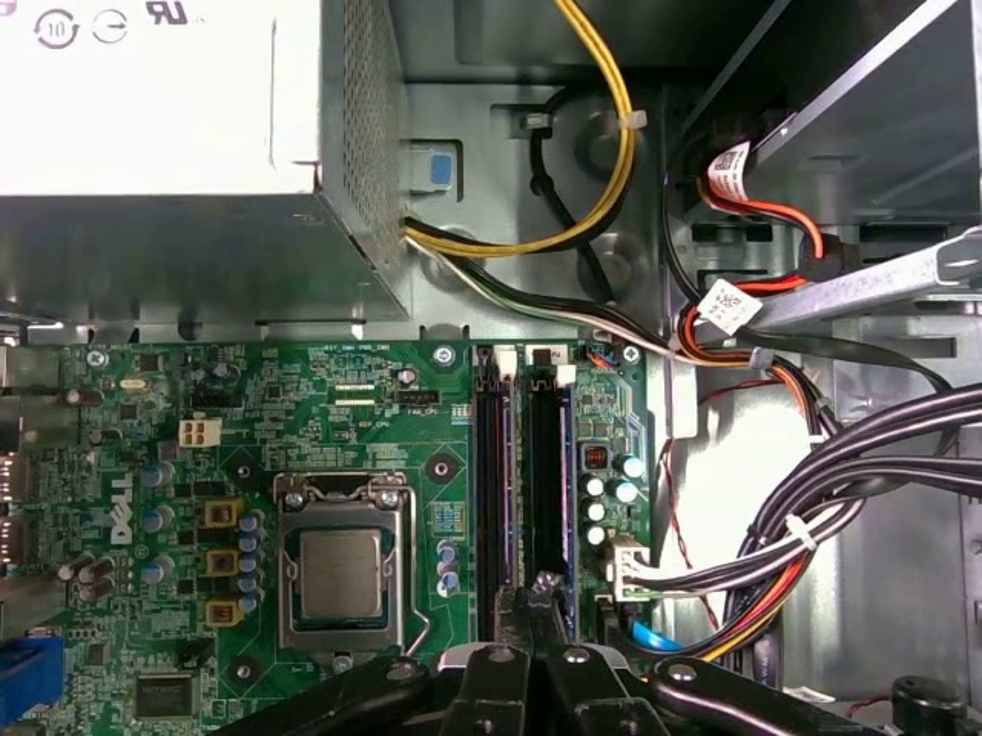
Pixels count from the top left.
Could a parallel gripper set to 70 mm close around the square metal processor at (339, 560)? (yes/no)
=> Yes.
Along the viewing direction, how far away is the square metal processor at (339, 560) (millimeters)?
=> Approximately 225 mm.
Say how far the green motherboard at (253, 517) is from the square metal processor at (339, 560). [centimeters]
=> Approximately 3.5 cm.
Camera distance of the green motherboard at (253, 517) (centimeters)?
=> Approximately 22.3 cm.
